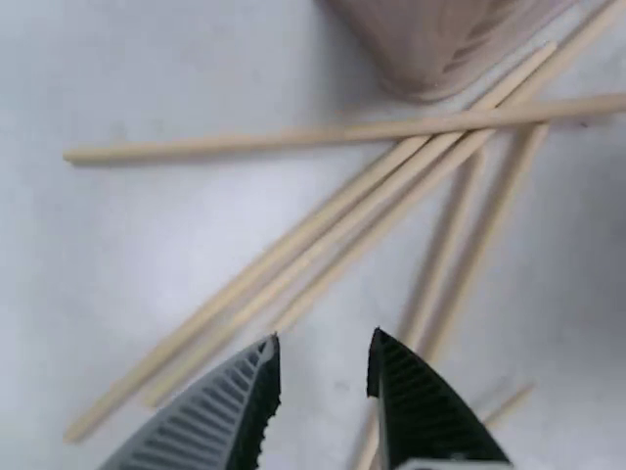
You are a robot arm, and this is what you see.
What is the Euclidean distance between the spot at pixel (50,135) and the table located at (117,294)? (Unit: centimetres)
5.5 centimeters

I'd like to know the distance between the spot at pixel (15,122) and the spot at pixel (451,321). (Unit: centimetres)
15.0 centimeters

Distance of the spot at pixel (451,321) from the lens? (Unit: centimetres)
14.9 centimeters

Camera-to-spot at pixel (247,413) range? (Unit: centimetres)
9.5 centimeters

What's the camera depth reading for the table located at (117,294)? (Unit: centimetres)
15.3 centimeters

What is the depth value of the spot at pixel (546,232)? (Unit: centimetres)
13.6 centimeters

